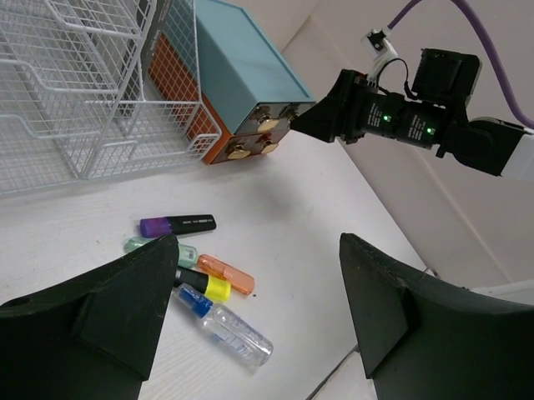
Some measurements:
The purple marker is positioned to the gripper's left.
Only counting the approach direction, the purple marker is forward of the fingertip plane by 16.9 centimetres.
